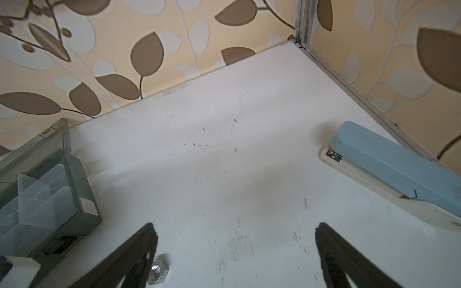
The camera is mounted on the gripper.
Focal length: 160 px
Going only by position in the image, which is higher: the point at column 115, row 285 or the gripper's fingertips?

the gripper's fingertips

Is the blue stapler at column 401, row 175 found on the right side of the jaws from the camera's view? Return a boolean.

true

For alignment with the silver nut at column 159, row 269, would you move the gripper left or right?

left

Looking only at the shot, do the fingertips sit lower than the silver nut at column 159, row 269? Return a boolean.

false

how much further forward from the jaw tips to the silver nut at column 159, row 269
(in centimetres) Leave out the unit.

6.5

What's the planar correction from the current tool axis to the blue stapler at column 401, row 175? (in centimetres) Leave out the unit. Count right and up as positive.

(18.8, -2.7)

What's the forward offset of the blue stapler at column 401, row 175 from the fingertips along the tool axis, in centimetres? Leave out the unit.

8.6

